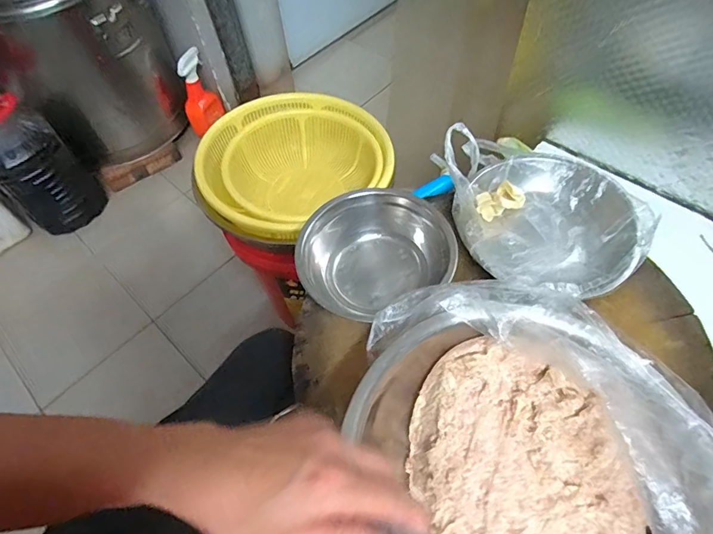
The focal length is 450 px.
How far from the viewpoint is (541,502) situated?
33.4cm

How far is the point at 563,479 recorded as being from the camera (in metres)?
0.338

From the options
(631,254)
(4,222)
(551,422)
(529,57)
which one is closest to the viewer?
(551,422)

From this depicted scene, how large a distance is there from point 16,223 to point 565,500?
5.023ft

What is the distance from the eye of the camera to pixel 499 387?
37.1 cm

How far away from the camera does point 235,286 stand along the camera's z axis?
122.1 cm

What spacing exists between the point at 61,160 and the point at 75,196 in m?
0.109

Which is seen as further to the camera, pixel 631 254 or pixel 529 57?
pixel 529 57

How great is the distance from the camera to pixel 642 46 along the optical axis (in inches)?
20.54

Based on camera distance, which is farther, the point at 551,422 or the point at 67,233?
the point at 67,233

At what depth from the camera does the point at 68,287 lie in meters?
1.347

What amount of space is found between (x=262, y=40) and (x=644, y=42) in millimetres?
1191

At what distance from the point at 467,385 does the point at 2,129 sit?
4.717ft

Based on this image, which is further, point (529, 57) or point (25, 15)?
point (25, 15)

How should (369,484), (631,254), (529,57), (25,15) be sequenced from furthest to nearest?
(25,15), (529,57), (631,254), (369,484)

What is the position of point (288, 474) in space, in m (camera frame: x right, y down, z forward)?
(-0.036, 0.109, 0.235)

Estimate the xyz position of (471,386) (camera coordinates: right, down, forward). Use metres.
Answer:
(0.096, 0.100, 0.372)

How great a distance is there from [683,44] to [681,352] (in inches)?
13.50

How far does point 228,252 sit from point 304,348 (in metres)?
0.792

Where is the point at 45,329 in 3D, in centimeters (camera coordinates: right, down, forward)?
(-94.5, 18.9, 135.7)

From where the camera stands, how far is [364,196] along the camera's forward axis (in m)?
0.511

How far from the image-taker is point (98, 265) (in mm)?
1362

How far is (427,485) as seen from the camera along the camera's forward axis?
1.162 ft
